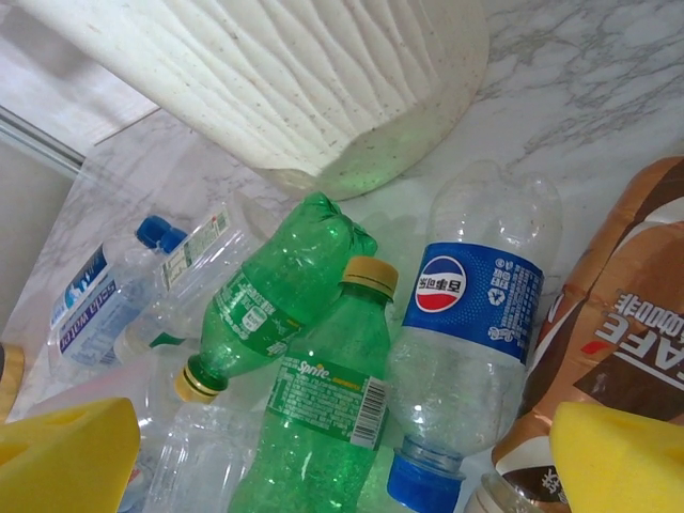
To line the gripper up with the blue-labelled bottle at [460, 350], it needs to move 4.7cm to the right.
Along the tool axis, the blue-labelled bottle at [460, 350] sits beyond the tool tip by 7.1cm.
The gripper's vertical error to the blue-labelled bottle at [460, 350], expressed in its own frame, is 3.3cm down.
